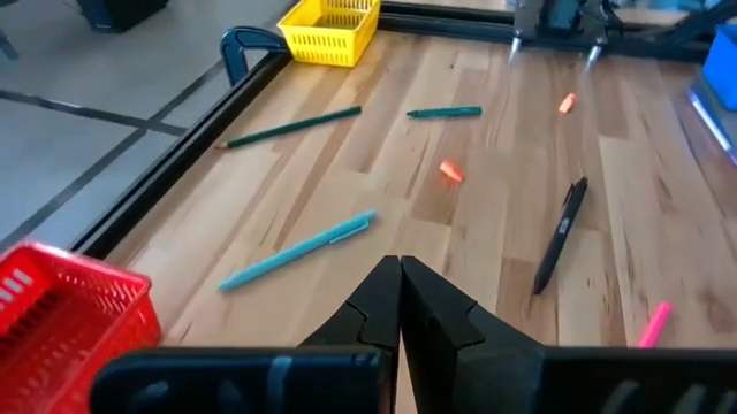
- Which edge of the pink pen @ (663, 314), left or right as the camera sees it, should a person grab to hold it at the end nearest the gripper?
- left
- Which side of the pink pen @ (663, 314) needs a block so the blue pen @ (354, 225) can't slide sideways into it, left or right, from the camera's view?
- left
